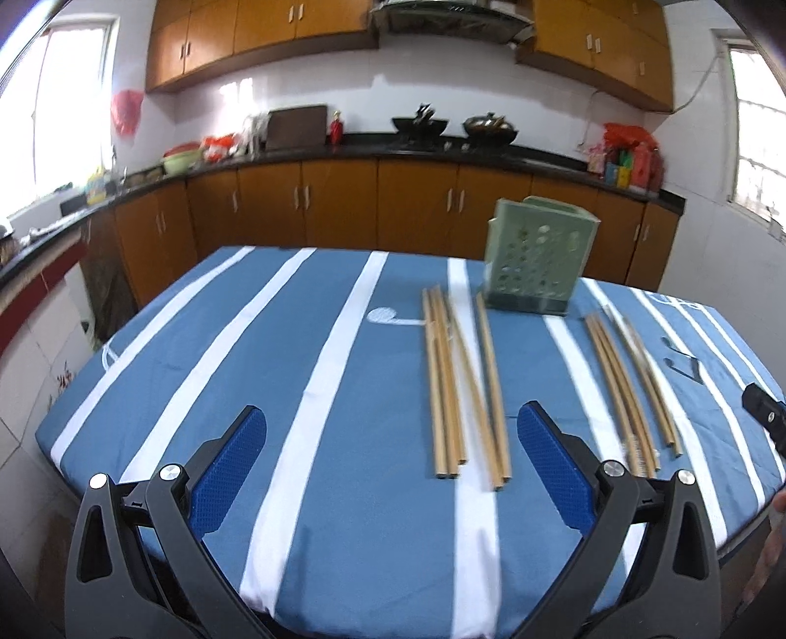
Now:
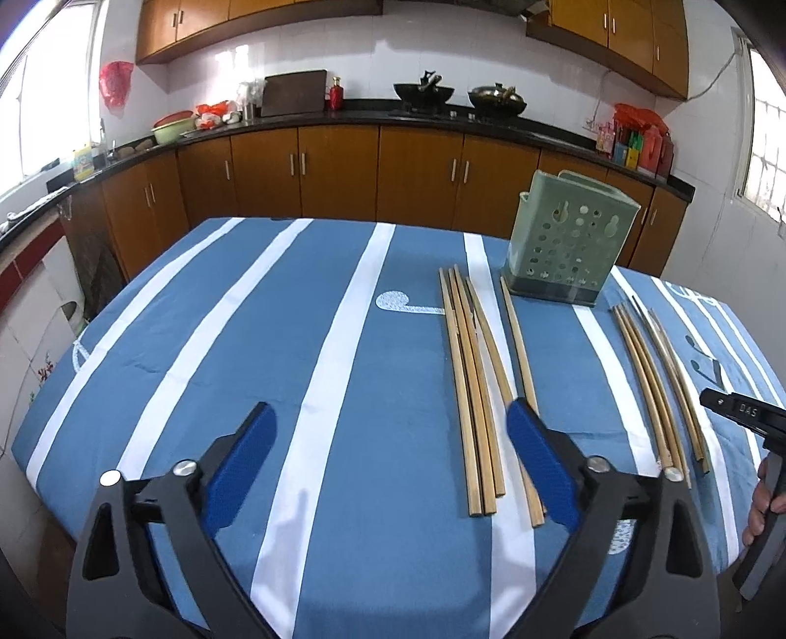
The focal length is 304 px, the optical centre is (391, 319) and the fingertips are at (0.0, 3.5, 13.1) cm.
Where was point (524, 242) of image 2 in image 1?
[494, 261]
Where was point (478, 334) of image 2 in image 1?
[453, 340]
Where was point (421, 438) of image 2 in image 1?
[397, 419]
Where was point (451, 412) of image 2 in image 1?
[425, 400]
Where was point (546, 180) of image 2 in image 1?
[508, 206]
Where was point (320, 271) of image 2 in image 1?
[320, 292]
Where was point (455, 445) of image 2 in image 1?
[426, 424]
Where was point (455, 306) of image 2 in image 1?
[434, 318]
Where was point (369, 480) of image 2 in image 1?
[352, 453]
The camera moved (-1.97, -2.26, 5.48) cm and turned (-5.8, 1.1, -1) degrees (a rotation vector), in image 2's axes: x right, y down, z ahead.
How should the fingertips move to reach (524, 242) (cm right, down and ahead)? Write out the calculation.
Match in image 1: (494, 261)
Lens distortion: too large to triangulate
Estimated depth ≈ 28.8 cm
Right of the camera ≈ 13.9 cm
Down from the camera ≈ -8.0 cm
Offset = (right, down, depth) - fingertips = (13.9, -8.0, 28.8) - (0.0, 3.5, 13.1) = (13.9, -11.5, 15.7) cm
Between the fingers? no
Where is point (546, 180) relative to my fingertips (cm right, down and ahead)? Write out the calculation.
Match in image 1: (508, 206)
Lens distortion: too large to triangulate
Estimated depth ≈ 23.4 cm
Right of the camera ≈ 14.3 cm
Down from the camera ≈ -12.9 cm
Offset = (right, down, depth) - fingertips = (14.3, -12.9, 23.4) - (0.0, 3.5, 13.1) = (14.3, -16.4, 10.3) cm
Between the fingers? no
